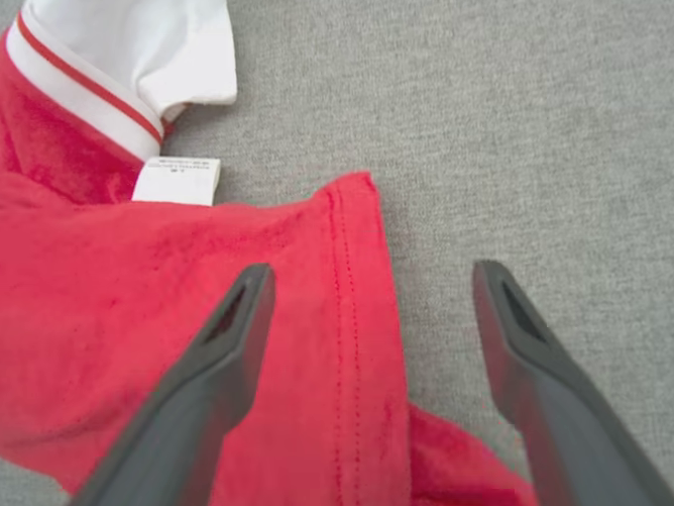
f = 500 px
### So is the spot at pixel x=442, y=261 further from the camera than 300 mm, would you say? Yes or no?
No.

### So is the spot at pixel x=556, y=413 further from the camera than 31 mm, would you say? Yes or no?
Yes.

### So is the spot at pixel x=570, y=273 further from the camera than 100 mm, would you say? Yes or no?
Yes.

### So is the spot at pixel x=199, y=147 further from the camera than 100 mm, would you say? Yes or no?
Yes.

